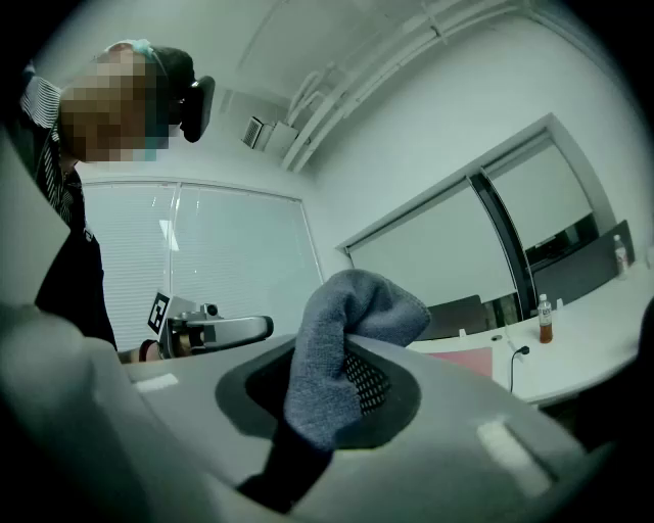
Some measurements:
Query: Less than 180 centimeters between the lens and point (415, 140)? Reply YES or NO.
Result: YES
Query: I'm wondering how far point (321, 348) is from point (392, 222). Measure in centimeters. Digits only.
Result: 135.8
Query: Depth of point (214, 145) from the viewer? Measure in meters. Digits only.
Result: 1.142
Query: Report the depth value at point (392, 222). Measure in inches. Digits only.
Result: 49.3
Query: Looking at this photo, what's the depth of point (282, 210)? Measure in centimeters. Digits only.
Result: 138.8
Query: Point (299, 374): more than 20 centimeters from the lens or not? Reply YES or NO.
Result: NO
